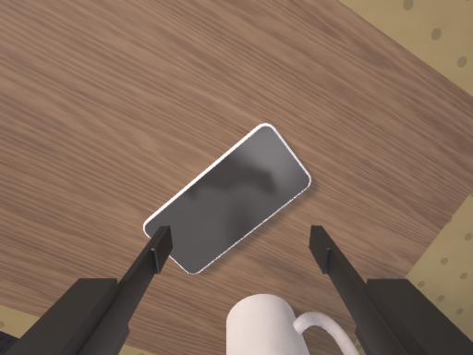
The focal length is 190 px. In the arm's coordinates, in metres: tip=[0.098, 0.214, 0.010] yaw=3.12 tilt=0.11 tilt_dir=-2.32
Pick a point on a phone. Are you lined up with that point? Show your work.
Phone: at (230, 199)
Spot straight below the gripper: (235, 206)
Offset right in the picture ≈ -0.004 m
Offset up in the picture ≈ 0.007 m
Picture right, in the arm's axes = (cos(yaw), sin(yaw)) = (cos(3.12), sin(3.12)) = (-1.000, 0.022)
Picture up, in the arm's axes = (-sin(yaw), cos(yaw)) = (-0.022, -1.000)
Move = offset right × picture right + offset up × picture up = -0.004 × (-1.000, 0.022) + 0.007 × (-0.022, -1.000) = (0.004, -0.007) m
Target = tip + move = (0.098, 0.214) + (0.004, -0.007) = (0.102, 0.207) m
Distance to move = √(0.004² + (-0.007)²) = 0.008 m
Lined up (within 0.02 m)? 0.008 < 0.02, so yes
